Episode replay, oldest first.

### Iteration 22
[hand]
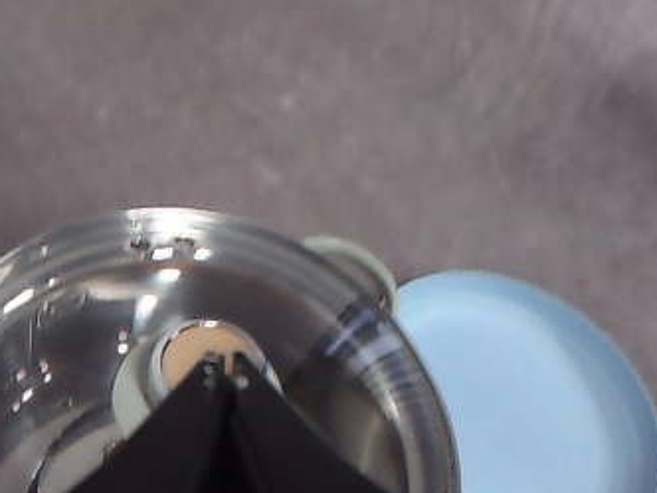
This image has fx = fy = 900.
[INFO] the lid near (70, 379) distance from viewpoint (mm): 451

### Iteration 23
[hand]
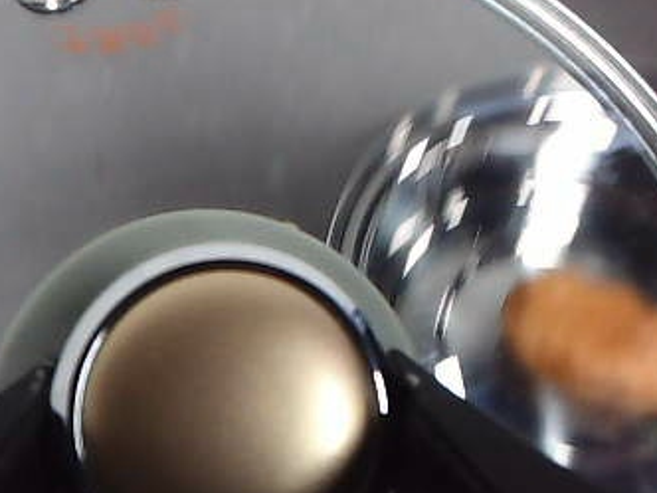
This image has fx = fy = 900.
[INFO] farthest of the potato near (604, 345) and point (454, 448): potato near (604, 345)
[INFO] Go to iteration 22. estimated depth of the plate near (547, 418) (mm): 614
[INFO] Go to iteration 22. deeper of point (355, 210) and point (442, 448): point (355, 210)
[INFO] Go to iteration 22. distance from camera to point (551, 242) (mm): 720
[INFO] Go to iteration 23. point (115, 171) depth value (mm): 545
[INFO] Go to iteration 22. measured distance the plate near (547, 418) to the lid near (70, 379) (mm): 320
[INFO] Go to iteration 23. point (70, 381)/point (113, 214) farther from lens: point (113, 214)
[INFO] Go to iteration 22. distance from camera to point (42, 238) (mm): 426
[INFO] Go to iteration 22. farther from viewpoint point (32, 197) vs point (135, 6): point (135, 6)
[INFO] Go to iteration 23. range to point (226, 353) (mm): 111
